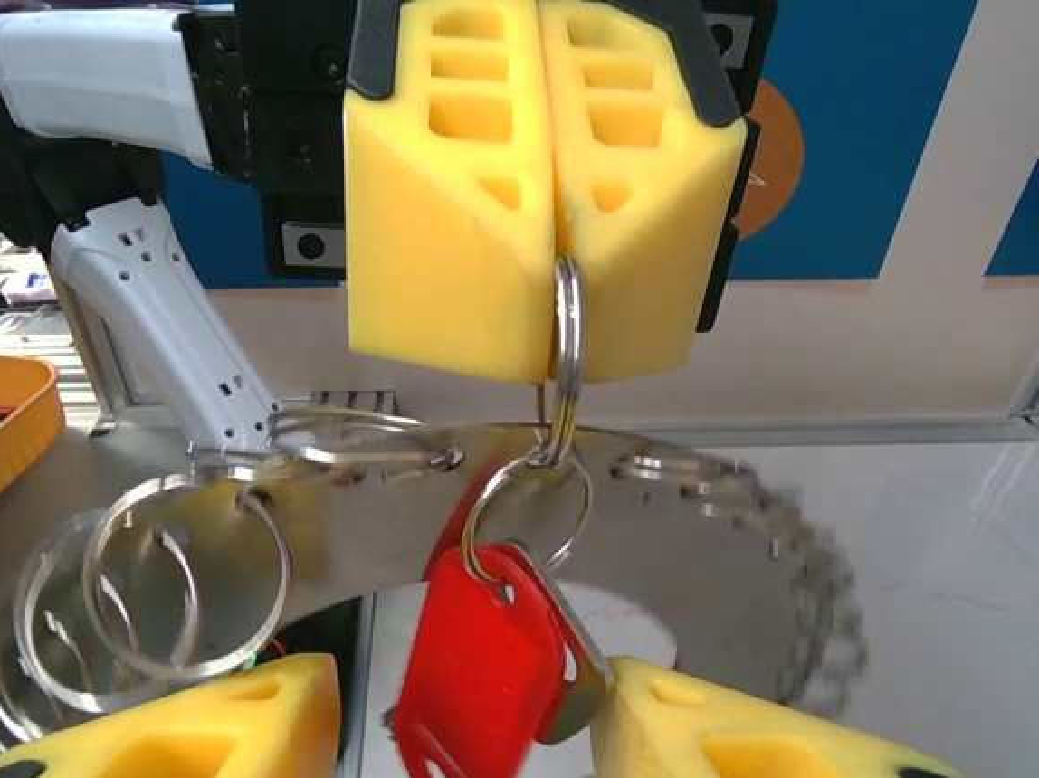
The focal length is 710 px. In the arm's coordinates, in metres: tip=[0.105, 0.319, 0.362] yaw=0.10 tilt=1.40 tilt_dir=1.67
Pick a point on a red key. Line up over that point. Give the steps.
Red key: pixel (478, 695)
Going straight down, the gripper lands at: (466, 688)
Offset right in the picture: about 0.002 m
Offset up in the picture: about -0.003 m
Picture right, in the arm's axes = (cos(yaw), sin(yaw)) = (cos(0.10), sin(0.10)) = (0.995, 0.100)
Picture up, in the arm's axes = (-sin(yaw), cos(yaw)) = (-0.100, 0.995)
Move = offset right * picture right + offset up * picture up = 0.002 * (0.995, 0.100) + (-0.003) * (-0.100, 0.995) = (0.002, -0.003) m
Goal = tip + move = (0.105, 0.319) + (0.002, -0.003) = (0.107, 0.316) m
Length of the move = sqrt(0.002^2 + (-0.003)^2) = 0.004 m
Lined up before moving (within 0.02 m)? 0.004 < 0.02, so yes
